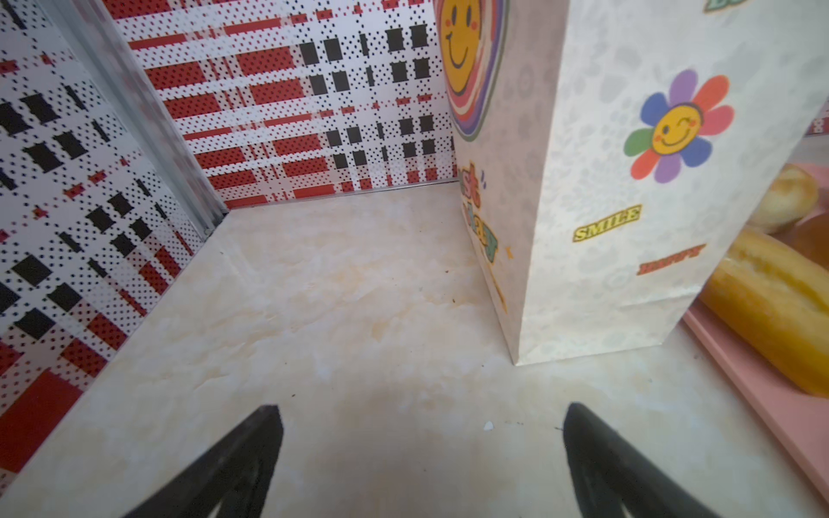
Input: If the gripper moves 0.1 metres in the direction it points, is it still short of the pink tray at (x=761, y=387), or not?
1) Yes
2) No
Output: 2
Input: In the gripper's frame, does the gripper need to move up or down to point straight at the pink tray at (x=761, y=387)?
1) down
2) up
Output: 1
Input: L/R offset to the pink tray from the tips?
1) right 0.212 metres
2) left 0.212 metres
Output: 1
